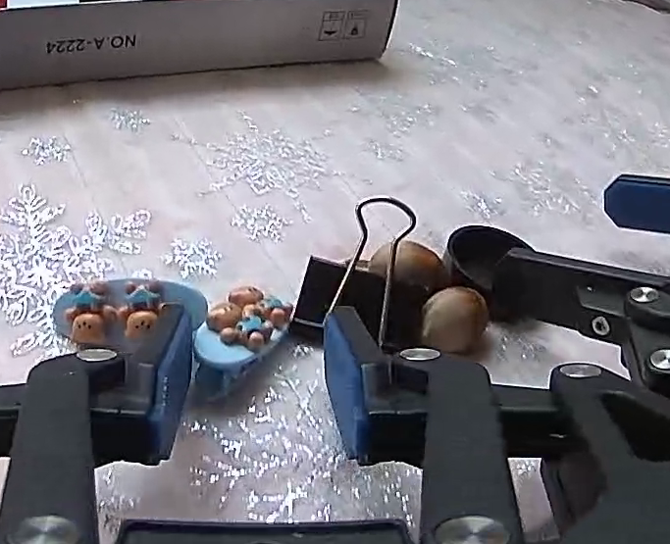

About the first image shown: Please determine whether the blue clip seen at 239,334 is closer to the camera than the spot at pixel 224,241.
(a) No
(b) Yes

b

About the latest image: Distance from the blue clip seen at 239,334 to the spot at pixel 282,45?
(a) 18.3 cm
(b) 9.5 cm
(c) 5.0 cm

a

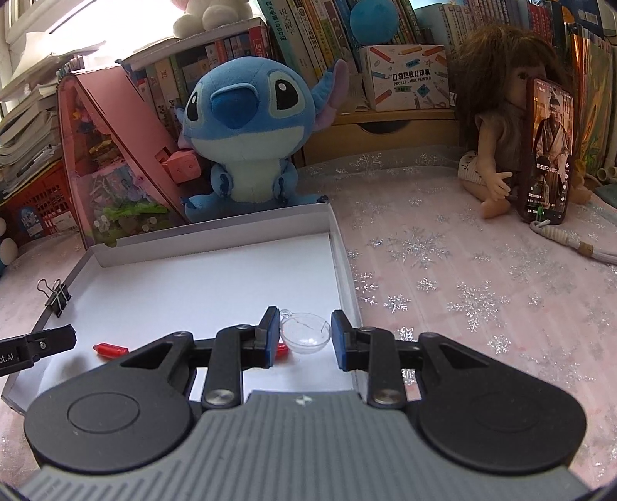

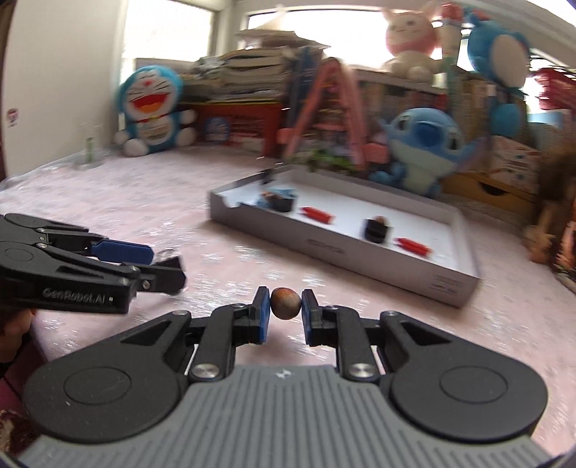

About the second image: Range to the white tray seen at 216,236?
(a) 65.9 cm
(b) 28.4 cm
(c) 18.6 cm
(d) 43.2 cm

b

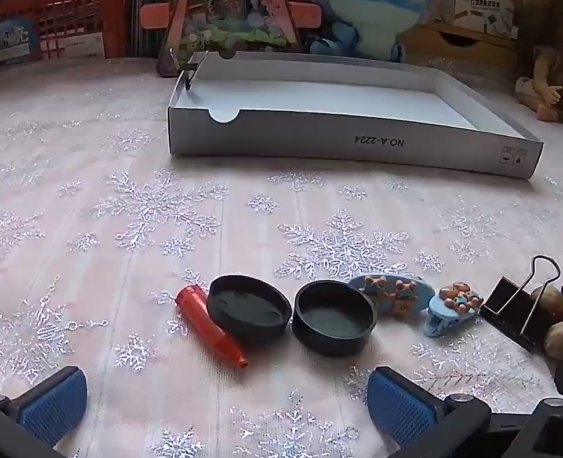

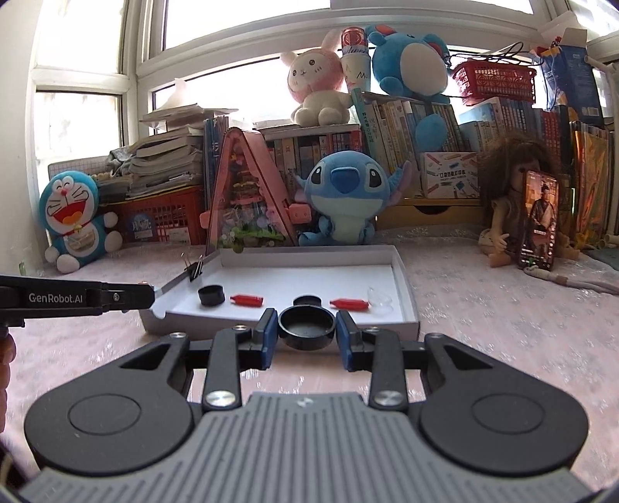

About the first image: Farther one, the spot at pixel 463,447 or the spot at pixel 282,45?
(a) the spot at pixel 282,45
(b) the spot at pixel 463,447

a

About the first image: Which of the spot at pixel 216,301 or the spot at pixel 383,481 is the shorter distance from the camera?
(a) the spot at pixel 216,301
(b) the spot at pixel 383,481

b

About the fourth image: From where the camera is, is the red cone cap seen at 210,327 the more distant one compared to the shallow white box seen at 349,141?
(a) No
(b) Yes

a

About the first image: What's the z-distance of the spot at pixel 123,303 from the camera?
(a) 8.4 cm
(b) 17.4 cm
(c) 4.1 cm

b

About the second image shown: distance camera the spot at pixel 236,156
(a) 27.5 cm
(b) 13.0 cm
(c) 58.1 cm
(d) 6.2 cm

a

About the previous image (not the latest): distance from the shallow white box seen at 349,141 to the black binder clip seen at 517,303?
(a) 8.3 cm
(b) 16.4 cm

b

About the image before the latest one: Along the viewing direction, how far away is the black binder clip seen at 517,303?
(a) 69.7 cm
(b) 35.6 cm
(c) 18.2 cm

c

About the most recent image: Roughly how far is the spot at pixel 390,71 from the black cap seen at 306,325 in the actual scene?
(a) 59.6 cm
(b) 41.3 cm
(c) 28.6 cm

a

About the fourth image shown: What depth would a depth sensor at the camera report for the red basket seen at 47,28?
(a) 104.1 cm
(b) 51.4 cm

b

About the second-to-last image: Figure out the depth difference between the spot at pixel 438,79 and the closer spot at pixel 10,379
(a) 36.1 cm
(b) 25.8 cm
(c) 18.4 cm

a

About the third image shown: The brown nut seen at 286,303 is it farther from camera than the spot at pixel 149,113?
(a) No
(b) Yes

a

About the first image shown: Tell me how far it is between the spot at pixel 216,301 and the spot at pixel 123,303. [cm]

3.0 cm.

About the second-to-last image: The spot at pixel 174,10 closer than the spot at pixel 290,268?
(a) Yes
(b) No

b

